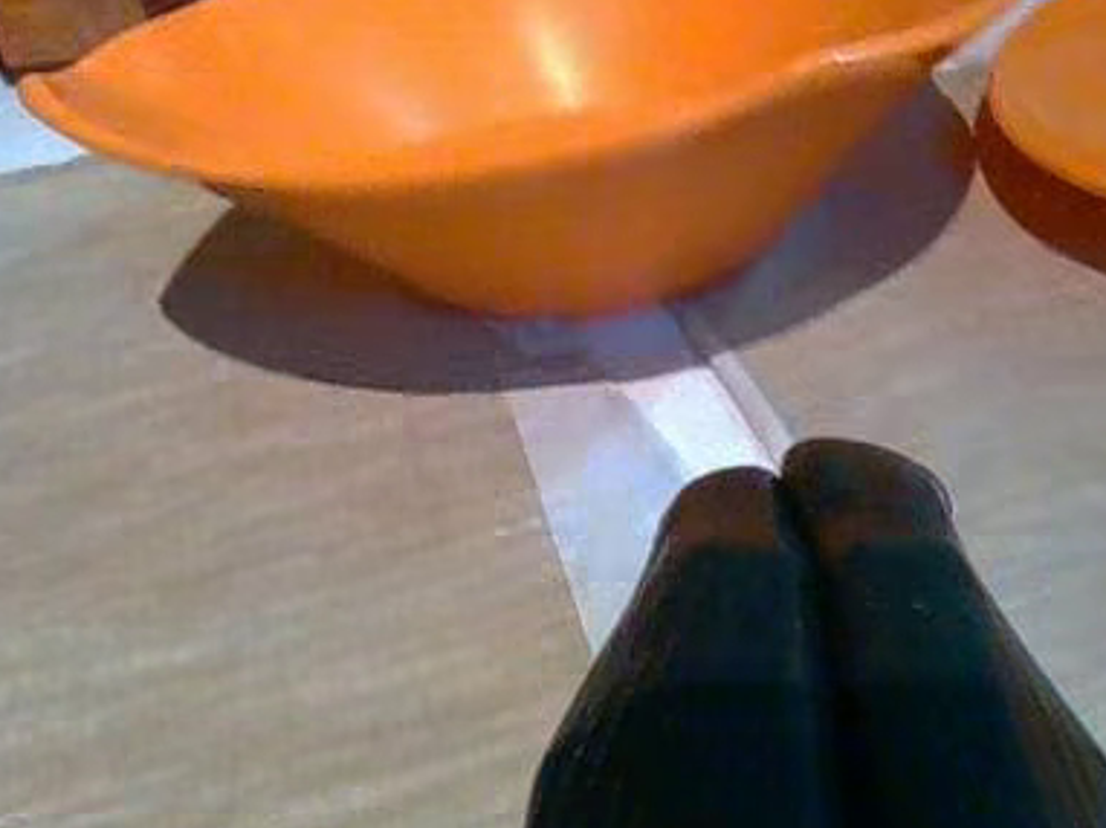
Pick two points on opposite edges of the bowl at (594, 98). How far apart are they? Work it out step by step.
Real size ≈ 13.4 cm
Edges: (83, 141), (928, 70)
Size in pixels = √((928 - 83)² + (141 - 70)²) = 848 px
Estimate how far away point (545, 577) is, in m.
0.166
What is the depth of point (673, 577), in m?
0.076
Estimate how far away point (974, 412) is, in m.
0.187
